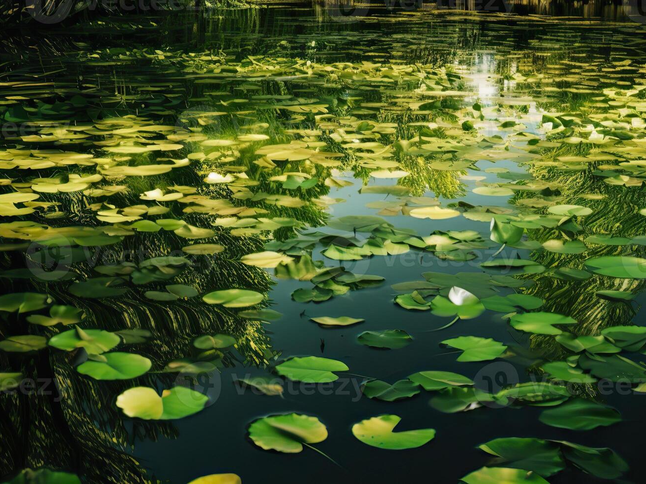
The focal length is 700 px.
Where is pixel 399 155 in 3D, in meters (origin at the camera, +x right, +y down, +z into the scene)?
(0.29, -0.33, 2.66)

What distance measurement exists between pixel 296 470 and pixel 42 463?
0.36 m

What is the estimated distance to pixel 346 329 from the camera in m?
1.36

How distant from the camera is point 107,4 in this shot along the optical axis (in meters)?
10.5

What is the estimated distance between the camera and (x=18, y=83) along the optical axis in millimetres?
4287

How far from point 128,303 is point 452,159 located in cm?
150

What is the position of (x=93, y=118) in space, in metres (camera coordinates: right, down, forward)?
(-1.08, -0.58, 3.28)

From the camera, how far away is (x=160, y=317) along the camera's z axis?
137cm

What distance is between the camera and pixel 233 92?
427 cm

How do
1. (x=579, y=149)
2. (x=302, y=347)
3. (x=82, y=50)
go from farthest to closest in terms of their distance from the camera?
(x=82, y=50) → (x=579, y=149) → (x=302, y=347)

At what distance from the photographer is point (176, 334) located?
1.31 meters

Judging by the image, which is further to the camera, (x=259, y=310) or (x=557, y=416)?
(x=259, y=310)

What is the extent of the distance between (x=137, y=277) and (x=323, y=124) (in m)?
1.84

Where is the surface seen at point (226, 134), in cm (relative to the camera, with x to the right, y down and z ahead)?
(-41, -46, 299)

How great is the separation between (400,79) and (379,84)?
25 centimetres

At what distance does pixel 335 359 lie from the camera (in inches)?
48.9

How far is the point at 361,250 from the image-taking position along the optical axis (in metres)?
1.71

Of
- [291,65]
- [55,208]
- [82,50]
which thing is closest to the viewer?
[55,208]

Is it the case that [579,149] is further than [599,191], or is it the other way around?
[579,149]

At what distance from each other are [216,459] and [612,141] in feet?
7.92

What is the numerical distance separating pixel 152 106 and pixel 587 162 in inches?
86.6

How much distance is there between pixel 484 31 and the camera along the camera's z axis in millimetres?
9075

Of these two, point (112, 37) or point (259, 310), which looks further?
point (112, 37)
